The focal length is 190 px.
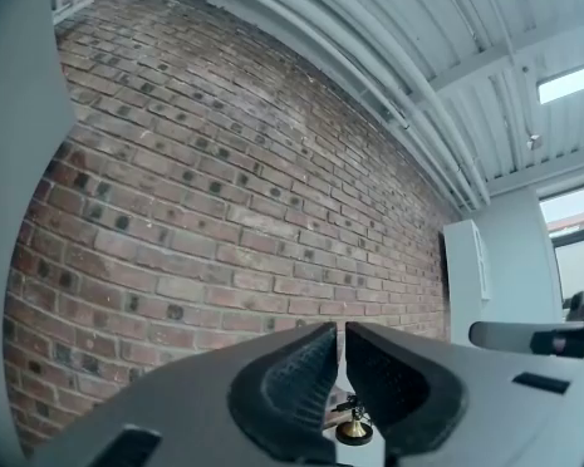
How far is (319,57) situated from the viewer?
0.974 meters

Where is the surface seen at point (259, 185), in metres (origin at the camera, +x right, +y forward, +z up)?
(-0.110, 0.623, 0.158)

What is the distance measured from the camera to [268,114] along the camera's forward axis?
69.7 centimetres

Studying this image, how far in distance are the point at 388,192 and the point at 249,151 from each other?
83.3cm

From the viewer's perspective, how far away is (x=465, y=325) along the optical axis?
92.5 cm

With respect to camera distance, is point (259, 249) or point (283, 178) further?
point (283, 178)

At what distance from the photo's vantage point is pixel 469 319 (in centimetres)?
91.6

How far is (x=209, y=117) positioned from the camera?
576 mm

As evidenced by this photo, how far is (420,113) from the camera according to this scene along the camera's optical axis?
994mm

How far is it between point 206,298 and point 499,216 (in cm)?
307.2

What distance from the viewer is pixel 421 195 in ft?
4.302

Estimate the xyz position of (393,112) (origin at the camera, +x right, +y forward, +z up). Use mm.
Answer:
(678, 1053, 869)

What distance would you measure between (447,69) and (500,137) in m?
1.098

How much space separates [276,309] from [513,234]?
283.3cm

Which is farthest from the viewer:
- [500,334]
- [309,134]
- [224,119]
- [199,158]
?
[309,134]

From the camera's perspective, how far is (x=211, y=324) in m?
0.471

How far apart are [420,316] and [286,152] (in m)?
1.182

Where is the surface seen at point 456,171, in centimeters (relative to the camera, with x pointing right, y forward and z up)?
(156.0, 133.0, 61.3)

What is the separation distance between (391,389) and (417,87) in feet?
4.827

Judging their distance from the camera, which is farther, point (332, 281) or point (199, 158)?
point (332, 281)

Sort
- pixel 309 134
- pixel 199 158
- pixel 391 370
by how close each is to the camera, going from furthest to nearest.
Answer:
pixel 309 134 → pixel 199 158 → pixel 391 370

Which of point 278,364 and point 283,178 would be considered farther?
point 283,178

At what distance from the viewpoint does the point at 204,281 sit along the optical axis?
48.9 cm
